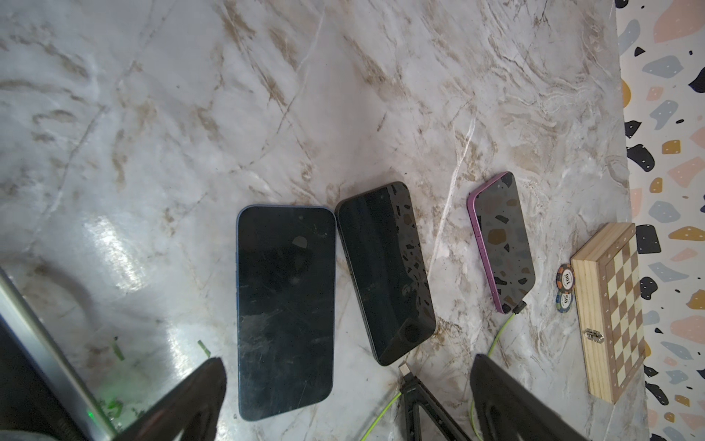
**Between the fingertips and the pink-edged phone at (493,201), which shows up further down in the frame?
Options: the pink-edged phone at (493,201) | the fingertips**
the fingertips

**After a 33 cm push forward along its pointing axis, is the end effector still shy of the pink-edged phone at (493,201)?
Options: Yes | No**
No

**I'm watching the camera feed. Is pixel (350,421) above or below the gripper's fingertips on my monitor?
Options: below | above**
below

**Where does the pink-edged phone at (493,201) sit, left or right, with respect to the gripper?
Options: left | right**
right

